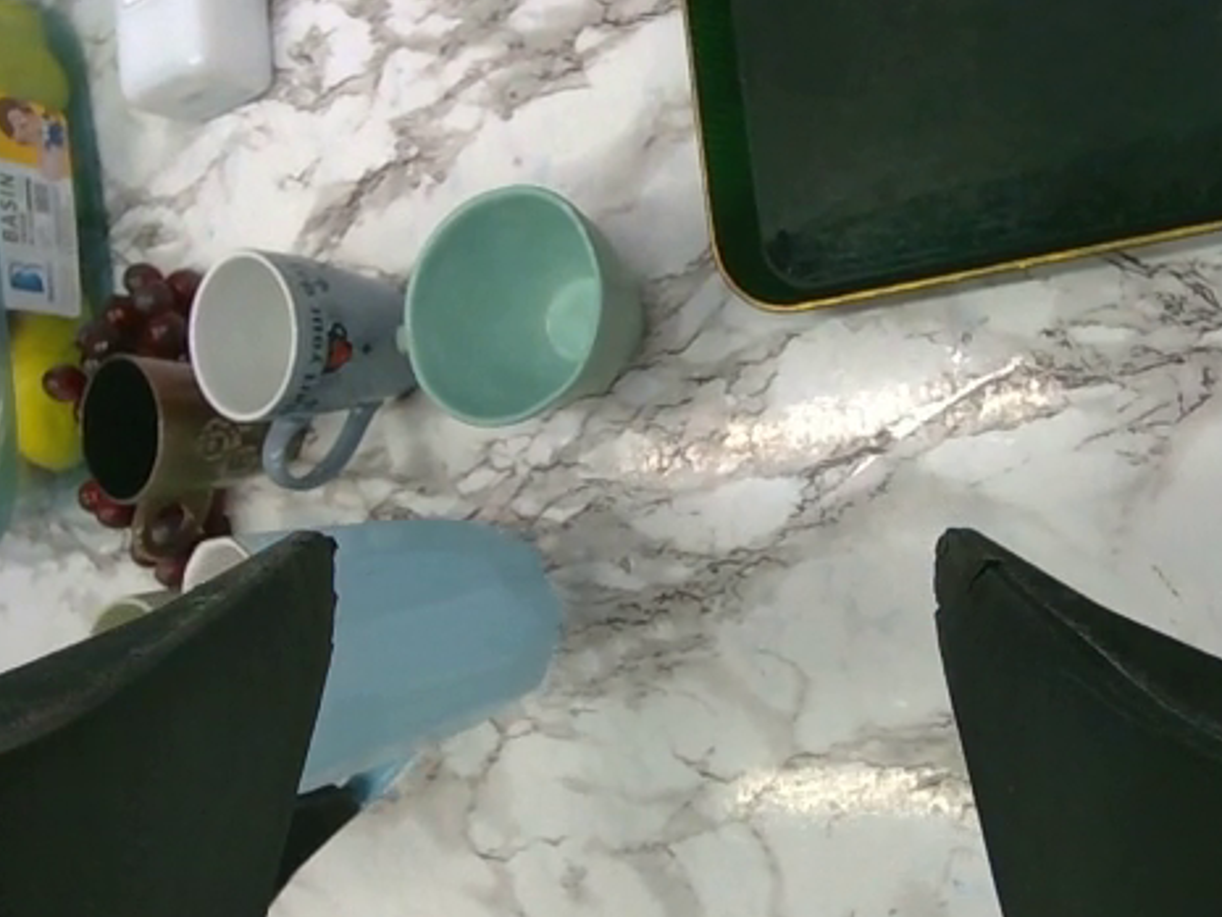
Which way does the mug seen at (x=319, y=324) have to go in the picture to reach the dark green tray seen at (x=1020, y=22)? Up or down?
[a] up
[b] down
a

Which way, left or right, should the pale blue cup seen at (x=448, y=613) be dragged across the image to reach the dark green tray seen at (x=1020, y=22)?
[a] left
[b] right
b

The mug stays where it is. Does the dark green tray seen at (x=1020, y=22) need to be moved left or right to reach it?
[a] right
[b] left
b

